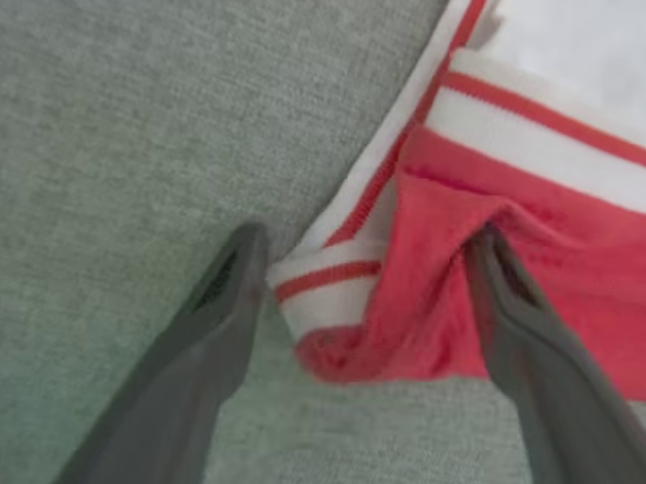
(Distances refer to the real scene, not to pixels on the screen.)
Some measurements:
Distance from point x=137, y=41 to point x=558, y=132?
~8.2 centimeters
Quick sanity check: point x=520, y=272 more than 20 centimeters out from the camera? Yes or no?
No
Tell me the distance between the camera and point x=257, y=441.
~12.0 centimeters
